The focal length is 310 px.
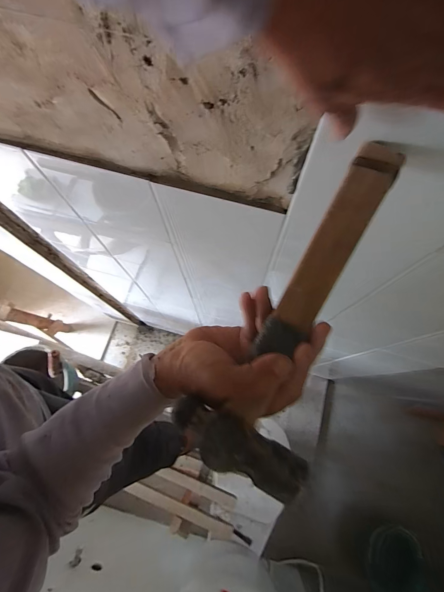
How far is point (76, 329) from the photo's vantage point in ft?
6.62

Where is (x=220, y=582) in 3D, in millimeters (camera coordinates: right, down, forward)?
(2, 973, 1136)

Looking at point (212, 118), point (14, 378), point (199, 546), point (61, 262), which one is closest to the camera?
point (212, 118)

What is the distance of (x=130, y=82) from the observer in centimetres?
29.5

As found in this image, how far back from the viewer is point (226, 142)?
0.34m

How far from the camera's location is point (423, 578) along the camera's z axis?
141.2 cm

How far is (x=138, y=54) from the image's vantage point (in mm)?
266

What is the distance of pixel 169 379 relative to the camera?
0.27 m

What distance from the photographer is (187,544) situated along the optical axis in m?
1.40

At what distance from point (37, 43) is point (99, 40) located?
0.234 ft

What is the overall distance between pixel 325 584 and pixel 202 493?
0.90 m

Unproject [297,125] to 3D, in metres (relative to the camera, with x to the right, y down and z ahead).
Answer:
(0.074, -0.168, 0.287)

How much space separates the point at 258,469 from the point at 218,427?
40 mm

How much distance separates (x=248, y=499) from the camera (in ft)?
4.74

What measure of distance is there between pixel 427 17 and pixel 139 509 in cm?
201.8

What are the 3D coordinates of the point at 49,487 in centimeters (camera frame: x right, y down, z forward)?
(-15.7, 17.2, 30.3)

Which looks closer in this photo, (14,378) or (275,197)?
(275,197)

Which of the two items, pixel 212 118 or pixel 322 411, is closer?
pixel 212 118

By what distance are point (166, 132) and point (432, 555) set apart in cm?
206.5

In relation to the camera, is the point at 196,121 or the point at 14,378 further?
the point at 14,378

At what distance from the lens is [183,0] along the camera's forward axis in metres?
0.14

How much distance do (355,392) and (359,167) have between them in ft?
6.26

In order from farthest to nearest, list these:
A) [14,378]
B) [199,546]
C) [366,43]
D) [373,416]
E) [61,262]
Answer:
[373,416]
[199,546]
[61,262]
[14,378]
[366,43]
